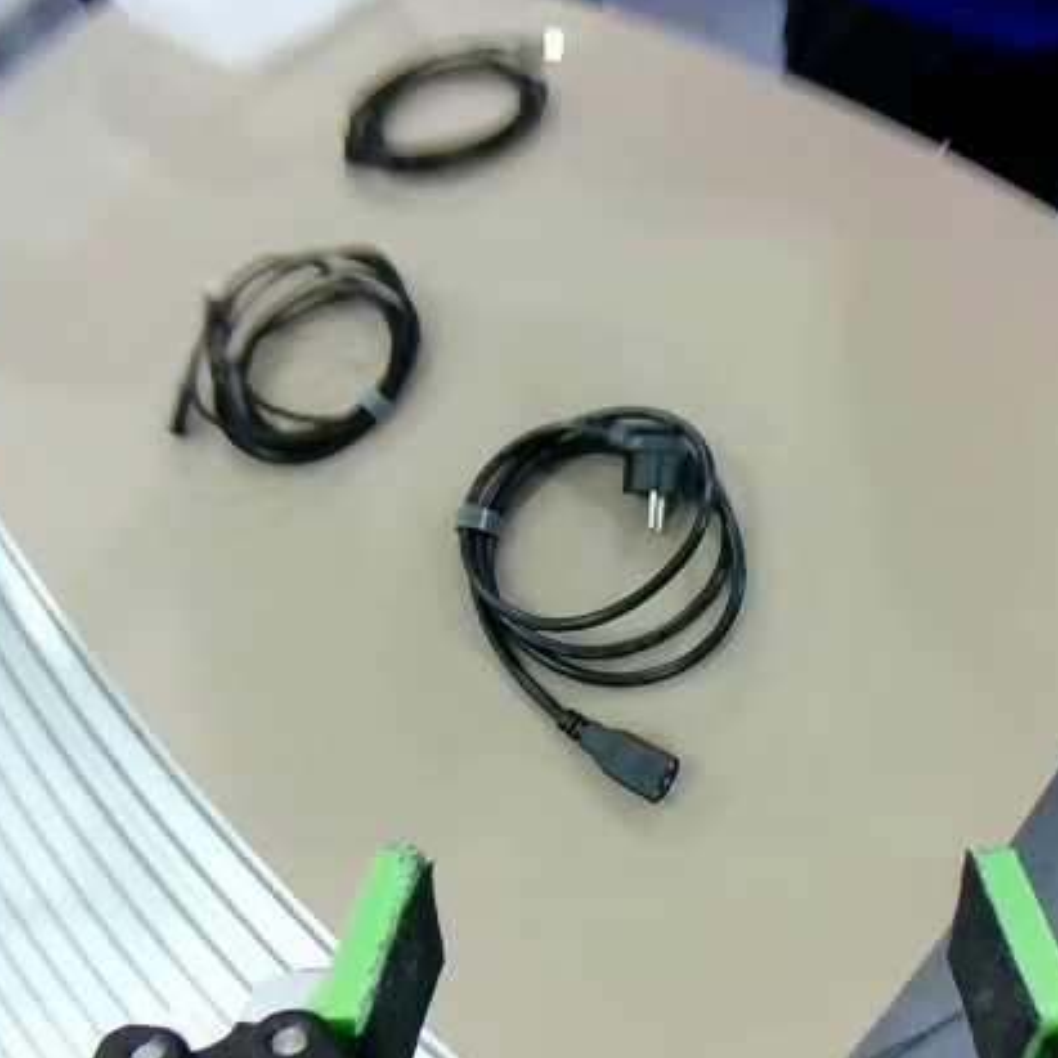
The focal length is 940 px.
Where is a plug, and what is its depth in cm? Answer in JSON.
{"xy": [660, 467], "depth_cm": 44.5}
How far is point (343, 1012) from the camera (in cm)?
10.1
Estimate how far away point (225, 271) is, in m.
0.56
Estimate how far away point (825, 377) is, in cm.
49.4
